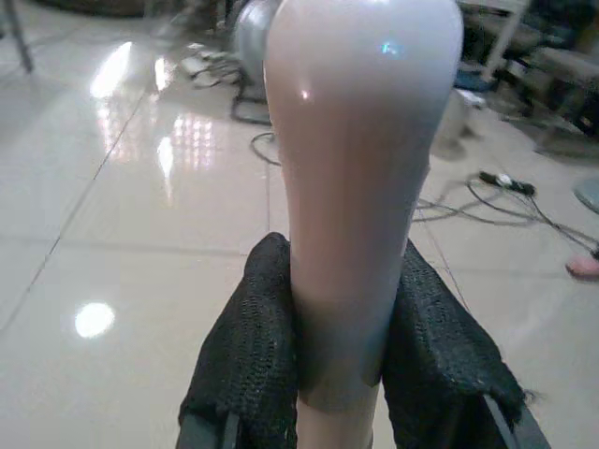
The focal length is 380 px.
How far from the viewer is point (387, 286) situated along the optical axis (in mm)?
63

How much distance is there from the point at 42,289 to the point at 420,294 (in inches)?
37.69

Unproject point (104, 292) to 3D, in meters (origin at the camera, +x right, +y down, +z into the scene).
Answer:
(-0.439, 0.147, 0.831)

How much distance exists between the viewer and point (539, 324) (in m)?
0.95

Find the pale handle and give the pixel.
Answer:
[359, 178]

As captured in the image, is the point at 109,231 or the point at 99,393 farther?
the point at 109,231

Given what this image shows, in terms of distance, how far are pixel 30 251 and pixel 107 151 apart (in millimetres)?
425

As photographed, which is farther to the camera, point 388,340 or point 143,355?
point 143,355

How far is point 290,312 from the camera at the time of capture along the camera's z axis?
64mm

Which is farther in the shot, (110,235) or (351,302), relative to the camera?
(110,235)

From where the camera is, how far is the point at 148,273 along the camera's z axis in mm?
879

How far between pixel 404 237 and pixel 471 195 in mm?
1415

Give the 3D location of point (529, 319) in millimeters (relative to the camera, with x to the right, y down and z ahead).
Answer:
(573, 238, 959)

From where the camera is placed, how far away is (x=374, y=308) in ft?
0.21

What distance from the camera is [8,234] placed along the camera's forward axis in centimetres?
89.6

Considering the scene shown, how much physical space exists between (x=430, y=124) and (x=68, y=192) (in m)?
1.17

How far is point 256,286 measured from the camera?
0.07m

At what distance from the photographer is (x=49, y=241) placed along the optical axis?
35.41 inches
